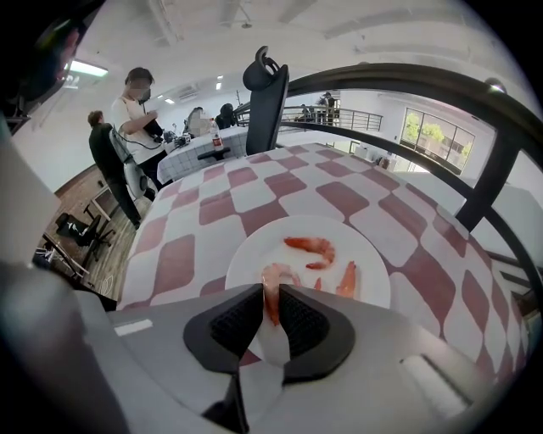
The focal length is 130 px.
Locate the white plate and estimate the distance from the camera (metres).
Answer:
[254,250], 0.135 metres

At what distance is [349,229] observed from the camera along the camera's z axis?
0.13 meters

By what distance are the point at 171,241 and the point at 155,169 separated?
4.023 feet

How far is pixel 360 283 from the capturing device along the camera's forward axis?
0.10 meters

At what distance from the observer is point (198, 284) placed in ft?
0.40

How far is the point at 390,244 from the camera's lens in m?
0.12

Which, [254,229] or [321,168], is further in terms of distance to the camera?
[321,168]

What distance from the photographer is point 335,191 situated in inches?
8.11

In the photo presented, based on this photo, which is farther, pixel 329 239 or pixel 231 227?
pixel 231 227

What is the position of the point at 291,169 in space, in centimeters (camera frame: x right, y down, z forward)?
(4.6, -11.8, 28.4)

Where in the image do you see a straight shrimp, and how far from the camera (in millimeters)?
[348,277], 101 millimeters

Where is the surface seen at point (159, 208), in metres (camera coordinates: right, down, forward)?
(-0.265, -0.028, 0.247)

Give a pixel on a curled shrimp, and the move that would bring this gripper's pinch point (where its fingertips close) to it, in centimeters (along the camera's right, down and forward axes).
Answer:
[310, 247], offset (4.7, -2.5, 2.3)

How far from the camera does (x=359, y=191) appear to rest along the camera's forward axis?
19.9cm

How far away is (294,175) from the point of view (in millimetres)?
261

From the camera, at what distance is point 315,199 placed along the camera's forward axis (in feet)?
0.64

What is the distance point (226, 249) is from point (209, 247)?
2.5 cm

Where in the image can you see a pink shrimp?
(272, 274)

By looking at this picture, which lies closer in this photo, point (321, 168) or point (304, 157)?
point (321, 168)

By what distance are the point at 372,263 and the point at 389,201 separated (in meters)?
0.14
